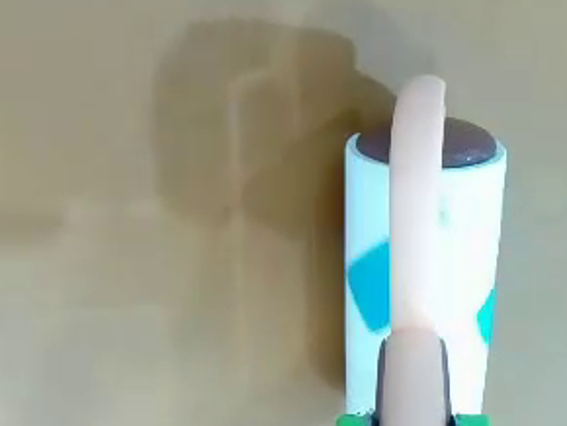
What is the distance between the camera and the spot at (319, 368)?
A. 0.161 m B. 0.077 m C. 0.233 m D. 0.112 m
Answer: C. 0.233 m
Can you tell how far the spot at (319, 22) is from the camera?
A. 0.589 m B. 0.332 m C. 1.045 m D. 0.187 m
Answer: D. 0.187 m
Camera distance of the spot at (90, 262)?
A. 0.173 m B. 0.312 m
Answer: A. 0.173 m
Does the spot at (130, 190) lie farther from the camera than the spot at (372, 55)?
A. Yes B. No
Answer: B. No
